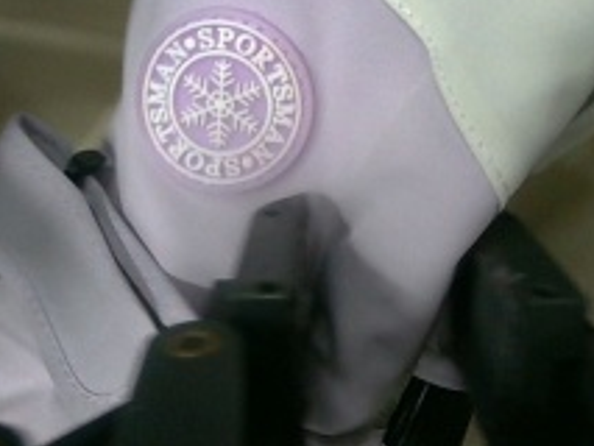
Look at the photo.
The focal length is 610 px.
Q1. How far is the spot at column 193, row 333 from me, looking through this camera?
A1. 6.9 centimetres

Q2. depth from camera for the spot at column 536, row 260
A2. 7.9 centimetres

Q3. Does the spot at column 285, row 146 lie beyond 5 centimetres of the camera?
A3. Yes

Q4. Depth to the spot at column 486, row 383, please.
A4. 7.9 centimetres

